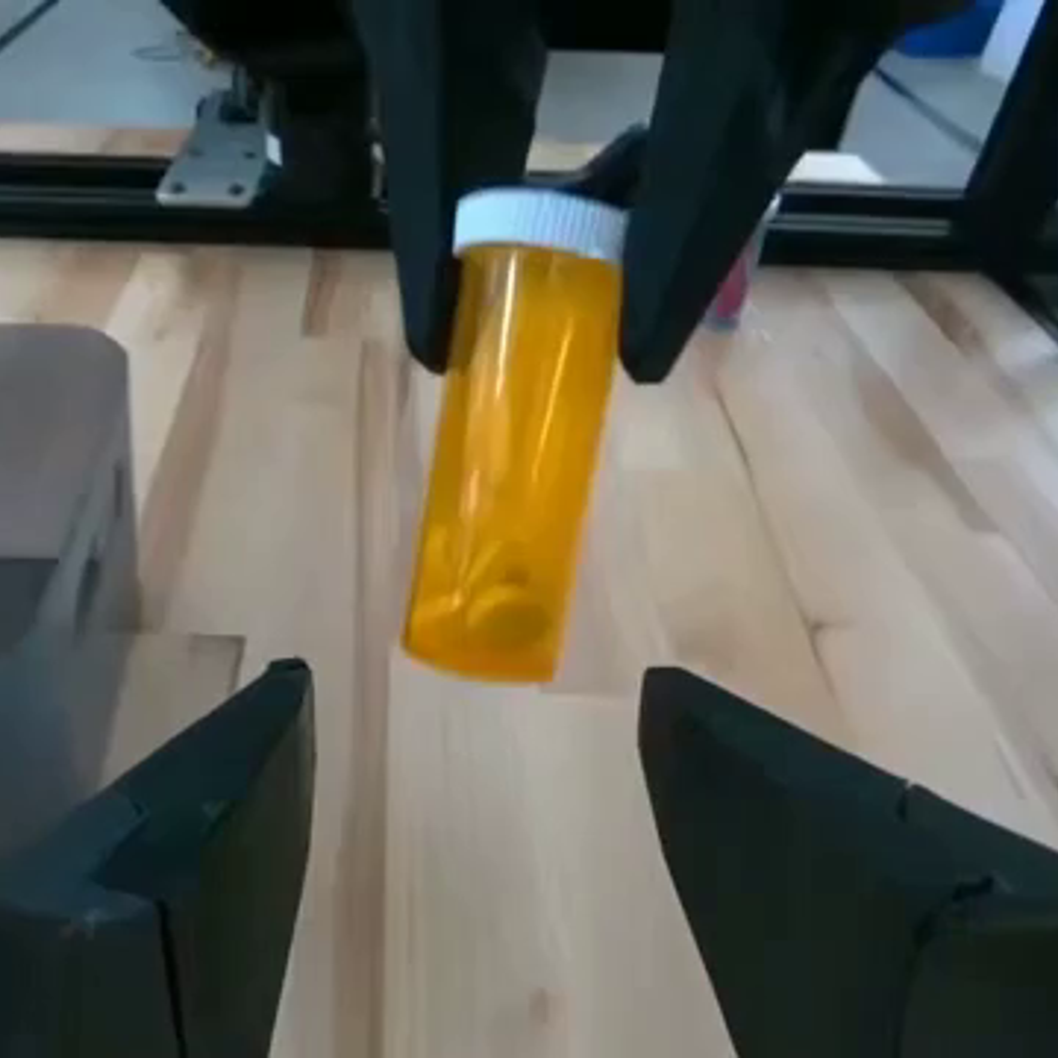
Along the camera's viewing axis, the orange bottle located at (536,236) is 11cm out.
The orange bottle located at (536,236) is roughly 2cm across.
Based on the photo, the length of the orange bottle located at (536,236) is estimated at 6cm.
